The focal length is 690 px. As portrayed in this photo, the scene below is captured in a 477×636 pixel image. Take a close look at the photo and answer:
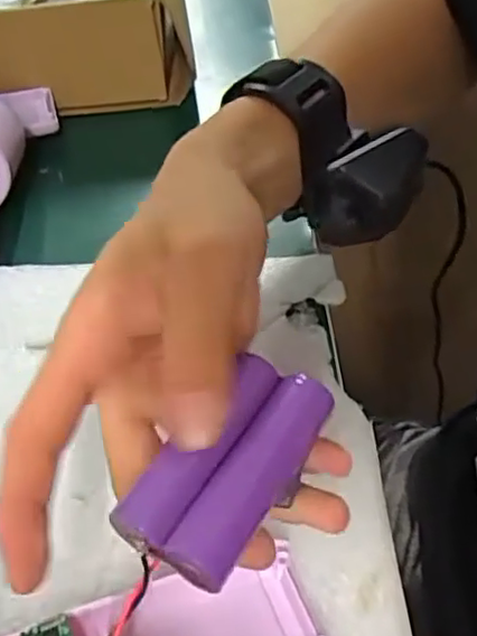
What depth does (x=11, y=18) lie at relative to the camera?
38.9 centimetres

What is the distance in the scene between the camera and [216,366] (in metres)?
0.195

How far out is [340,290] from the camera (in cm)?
33.0

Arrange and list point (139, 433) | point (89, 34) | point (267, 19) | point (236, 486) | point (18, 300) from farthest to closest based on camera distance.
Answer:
point (267, 19)
point (89, 34)
point (18, 300)
point (139, 433)
point (236, 486)

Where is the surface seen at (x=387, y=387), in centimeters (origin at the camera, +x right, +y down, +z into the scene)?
(17.3, 8.0, 81.3)

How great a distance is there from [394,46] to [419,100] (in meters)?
0.029

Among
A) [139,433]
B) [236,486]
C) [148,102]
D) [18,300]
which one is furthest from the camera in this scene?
[148,102]

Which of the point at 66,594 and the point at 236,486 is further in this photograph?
the point at 66,594

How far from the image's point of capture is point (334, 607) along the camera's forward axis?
0.230m

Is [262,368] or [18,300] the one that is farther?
[18,300]

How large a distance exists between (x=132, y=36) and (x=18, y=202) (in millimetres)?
123

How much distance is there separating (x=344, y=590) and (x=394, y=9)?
0.253 m

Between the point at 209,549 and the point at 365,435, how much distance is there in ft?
0.346

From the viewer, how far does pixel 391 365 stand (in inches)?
31.85

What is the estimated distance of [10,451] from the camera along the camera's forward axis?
0.187 meters

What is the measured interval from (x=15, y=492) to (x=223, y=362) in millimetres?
66

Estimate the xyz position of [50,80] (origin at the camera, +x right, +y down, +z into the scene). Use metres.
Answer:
(-0.119, -0.151, 0.422)

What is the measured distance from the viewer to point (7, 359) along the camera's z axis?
0.300 m

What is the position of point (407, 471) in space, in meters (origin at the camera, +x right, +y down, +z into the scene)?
(0.107, 0.098, 0.448)

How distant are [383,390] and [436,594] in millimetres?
451

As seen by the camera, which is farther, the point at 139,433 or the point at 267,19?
the point at 267,19

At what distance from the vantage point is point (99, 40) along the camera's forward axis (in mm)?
407

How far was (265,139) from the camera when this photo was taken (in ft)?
0.878
